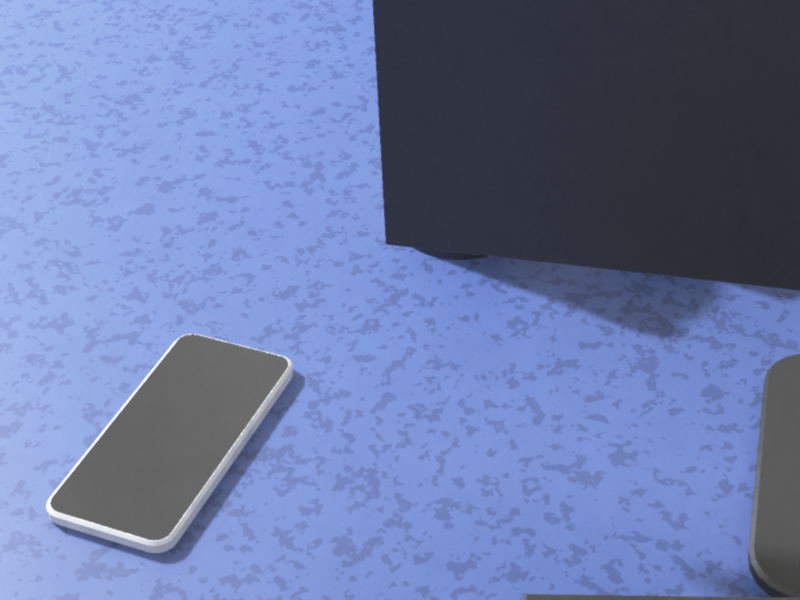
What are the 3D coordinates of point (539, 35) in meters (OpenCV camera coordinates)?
(0.057, -0.109, 0.667)

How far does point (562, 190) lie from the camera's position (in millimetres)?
713

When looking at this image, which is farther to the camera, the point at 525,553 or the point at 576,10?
the point at 525,553

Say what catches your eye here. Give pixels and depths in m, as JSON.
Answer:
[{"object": "phone", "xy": [170, 443], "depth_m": 0.815}]

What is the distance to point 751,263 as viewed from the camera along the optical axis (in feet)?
2.342

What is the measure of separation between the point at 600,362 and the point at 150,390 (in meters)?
0.238

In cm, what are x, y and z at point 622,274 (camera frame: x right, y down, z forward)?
(12.6, -1.4, 92.1)

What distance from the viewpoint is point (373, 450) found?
817mm

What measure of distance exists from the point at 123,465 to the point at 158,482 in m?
0.023

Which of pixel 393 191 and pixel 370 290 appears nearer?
pixel 393 191

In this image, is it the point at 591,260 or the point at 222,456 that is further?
the point at 222,456

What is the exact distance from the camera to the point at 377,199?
0.987m

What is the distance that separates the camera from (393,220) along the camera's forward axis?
74.5 centimetres

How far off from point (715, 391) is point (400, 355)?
16.7 cm

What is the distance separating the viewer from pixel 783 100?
25.98 inches

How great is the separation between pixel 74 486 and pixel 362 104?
380 mm

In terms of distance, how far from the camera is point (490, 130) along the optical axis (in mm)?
702

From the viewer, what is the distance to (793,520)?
0.756m
